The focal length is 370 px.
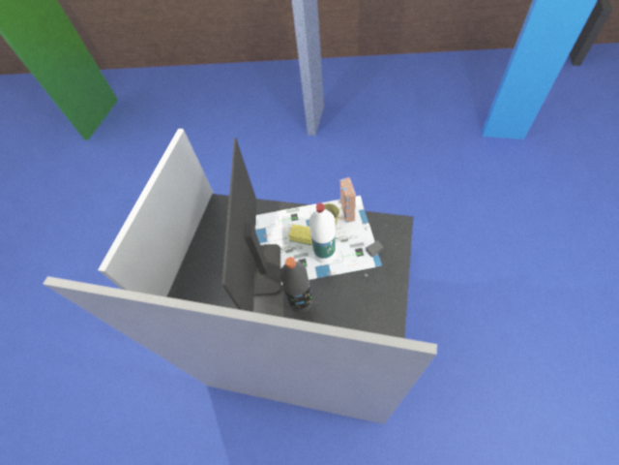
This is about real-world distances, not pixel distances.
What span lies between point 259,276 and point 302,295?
10.47 inches

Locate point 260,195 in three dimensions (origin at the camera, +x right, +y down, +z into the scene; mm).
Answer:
(-350, -267, 2631)

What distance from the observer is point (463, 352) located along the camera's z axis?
1925 millimetres

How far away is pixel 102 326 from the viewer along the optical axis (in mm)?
2182

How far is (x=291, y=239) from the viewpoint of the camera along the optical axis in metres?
1.493

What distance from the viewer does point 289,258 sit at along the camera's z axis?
1.105 m

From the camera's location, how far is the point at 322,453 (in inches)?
68.16

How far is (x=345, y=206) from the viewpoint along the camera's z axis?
1448mm

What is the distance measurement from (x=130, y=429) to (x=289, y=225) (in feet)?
4.446

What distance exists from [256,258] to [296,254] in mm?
206

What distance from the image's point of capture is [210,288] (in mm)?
1421

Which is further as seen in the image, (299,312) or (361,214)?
(361,214)

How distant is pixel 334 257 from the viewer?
4.690 feet

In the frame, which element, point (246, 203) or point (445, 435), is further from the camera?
point (445, 435)

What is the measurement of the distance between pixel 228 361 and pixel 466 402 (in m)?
1.240

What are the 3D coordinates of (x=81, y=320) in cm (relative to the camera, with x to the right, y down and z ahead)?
(-137.5, 52.9, 221.8)

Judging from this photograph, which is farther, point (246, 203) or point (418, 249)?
point (418, 249)

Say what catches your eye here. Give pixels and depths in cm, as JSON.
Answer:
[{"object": "monitor", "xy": [247, 244], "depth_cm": 124.1}, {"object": "sponge", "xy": [300, 234], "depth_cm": 147.0}, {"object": "bottle", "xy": [296, 285], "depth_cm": 114.1}, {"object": "box", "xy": [347, 200], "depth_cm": 140.2}]
